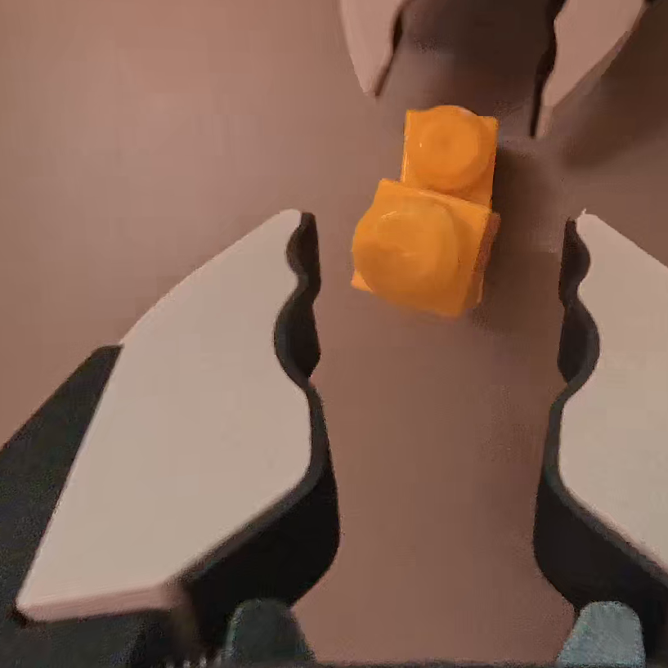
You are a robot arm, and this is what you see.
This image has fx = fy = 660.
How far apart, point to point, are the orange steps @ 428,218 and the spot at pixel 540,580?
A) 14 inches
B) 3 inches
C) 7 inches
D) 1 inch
C) 7 inches
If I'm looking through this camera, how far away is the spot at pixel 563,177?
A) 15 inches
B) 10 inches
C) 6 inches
B) 10 inches
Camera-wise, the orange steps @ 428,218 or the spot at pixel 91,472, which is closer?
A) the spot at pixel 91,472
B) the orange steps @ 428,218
A) the spot at pixel 91,472
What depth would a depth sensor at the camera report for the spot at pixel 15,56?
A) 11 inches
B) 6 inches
A) 11 inches
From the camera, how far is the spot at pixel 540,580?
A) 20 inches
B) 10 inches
B) 10 inches
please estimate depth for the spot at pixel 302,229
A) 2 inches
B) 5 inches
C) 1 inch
B) 5 inches
